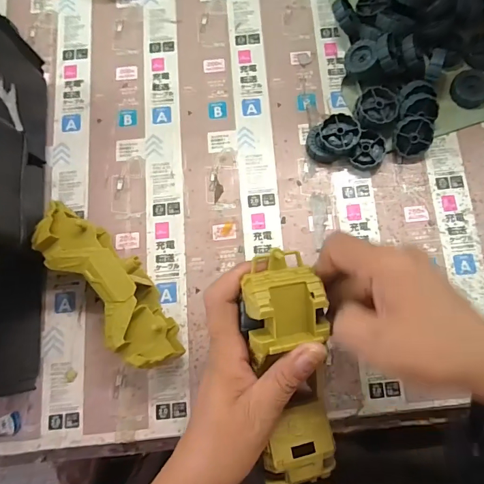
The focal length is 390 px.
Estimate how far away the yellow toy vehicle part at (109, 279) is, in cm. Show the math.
Endpoints: (48, 205), (169, 361)
True span ≈ 17.5 cm
Span in the image = √((169 - 48)² + (361 - 205)²) = 197 px
Depth = focal length · true span / span in the image = 390 · 17.5 / 197 = 34.6 cm
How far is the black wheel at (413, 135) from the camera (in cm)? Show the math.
Endpoints: (413, 116), (413, 158)
True span ≈ 4.1 cm
Span in the image = 158 - 116 = 42 px
Depth = focal length · true span / span in the image = 390 · 4.1 / 42 = 38.1 cm
